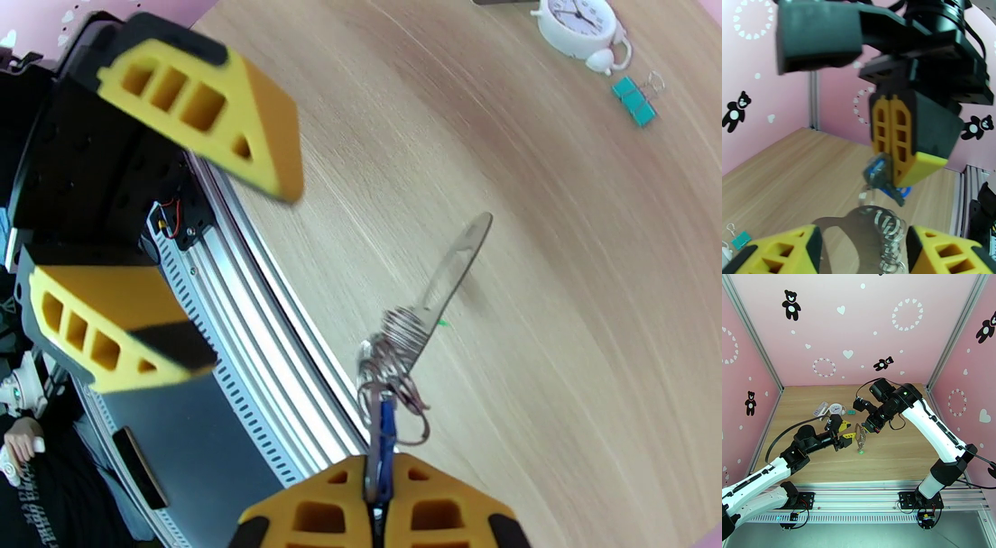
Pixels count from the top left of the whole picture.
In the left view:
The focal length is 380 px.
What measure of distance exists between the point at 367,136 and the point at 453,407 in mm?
288

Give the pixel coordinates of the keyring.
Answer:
(451, 266)

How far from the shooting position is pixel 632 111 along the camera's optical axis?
0.917 feet

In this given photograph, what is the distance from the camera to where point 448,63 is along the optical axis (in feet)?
1.121

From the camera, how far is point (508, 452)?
1.132 feet

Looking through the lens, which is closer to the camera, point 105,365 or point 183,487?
point 105,365

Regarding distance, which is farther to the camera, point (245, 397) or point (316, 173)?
point (245, 397)

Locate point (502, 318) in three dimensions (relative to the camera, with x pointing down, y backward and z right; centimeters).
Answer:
(3.2, -34.3, 12.0)

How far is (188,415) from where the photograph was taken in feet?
1.517

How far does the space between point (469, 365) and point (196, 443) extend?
0.393m

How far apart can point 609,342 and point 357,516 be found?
34.1cm

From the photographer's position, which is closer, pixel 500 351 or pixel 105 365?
pixel 105 365

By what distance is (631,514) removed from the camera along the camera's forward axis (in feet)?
0.984

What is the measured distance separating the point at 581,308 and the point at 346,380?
0.251 metres

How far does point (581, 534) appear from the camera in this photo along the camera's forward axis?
12.57 inches

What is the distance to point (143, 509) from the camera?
0.525 m

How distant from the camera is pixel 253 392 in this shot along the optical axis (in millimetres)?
426

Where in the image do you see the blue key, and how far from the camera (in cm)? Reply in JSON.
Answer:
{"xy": [385, 441], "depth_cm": 7.4}

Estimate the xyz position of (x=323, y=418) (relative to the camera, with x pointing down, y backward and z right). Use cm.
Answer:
(15.0, -40.2, -5.7)
